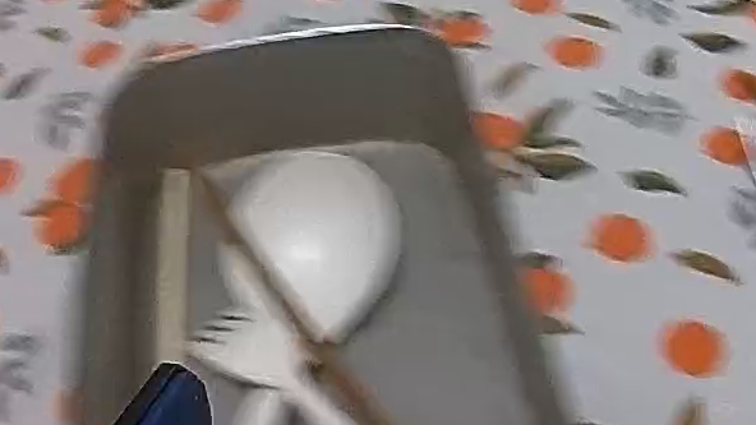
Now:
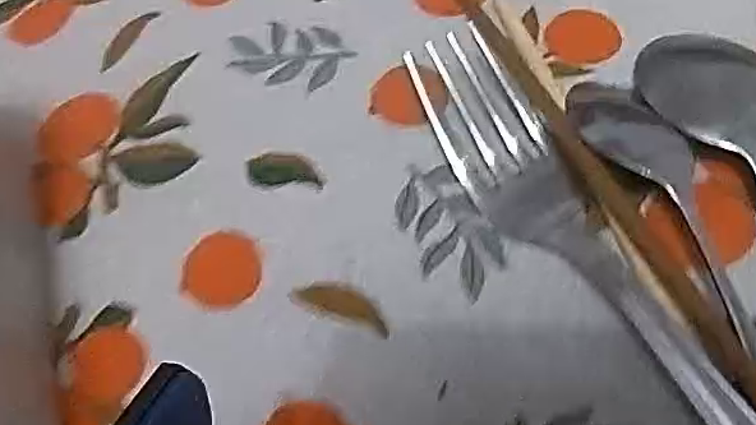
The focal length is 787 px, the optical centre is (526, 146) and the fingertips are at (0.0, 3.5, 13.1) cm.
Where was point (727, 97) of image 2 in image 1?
out of view
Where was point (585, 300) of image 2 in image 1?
out of view
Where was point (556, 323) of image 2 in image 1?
out of view
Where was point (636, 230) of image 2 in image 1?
out of view
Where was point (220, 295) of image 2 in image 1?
[619, 253]
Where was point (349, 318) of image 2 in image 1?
[711, 273]
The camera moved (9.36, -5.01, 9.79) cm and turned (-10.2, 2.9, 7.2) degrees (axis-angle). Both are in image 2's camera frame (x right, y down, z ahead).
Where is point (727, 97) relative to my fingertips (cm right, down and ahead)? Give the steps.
Match in image 1: out of view, so can't triangulate
Estimated depth ≈ 20.0 cm
Right of the camera = (x - centre x) * depth / focal length = (727 - 526) * 20.0 / 787 = 5.1 cm
Down from the camera = (y - centre y) * depth / focal length = (97 - 146) * 20.0 / 787 = -1.2 cm
From the fingertips = (right, down, depth) - fingertips = (5.1, -1.2, 20.0) - (0.0, 3.5, 13.1) = (5.1, -4.7, 6.9) cm
Between the fingers? no
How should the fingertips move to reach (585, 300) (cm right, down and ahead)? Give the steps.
Match in image 1: out of view, so can't triangulate
Estimated depth ≈ 17.7 cm
Right of the camera = (x - centre x) * depth / focal length = (585 - 526) * 17.7 / 787 = 1.3 cm
Down from the camera = (y - centre y) * depth / focal length = (300 - 146) * 17.7 / 787 = 3.5 cm
From the fingertips = (right, down, depth) - fingertips = (1.3, 3.5, 17.7) - (0.0, 3.5, 13.1) = (1.3, 0.0, 4.6) cm
Between the fingers? no
